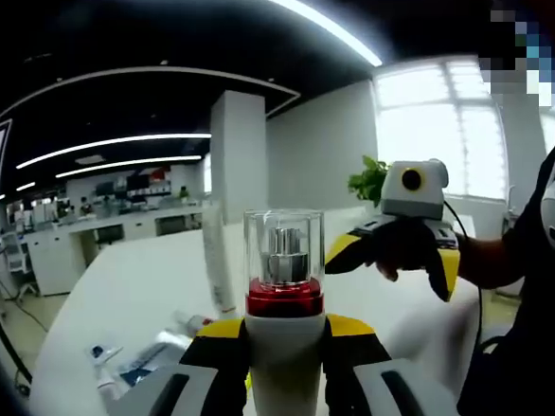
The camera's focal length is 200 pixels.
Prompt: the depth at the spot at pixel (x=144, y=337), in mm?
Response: About 208 mm

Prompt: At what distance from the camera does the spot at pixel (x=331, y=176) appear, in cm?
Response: About 306.1 cm

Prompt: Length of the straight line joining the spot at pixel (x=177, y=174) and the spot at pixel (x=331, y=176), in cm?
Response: About 392.8 cm

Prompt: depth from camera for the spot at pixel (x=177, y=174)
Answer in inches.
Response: About 190.1 in

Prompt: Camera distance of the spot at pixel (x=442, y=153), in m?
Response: About 1.691 m

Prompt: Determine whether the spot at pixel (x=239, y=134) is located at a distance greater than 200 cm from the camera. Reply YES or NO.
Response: YES

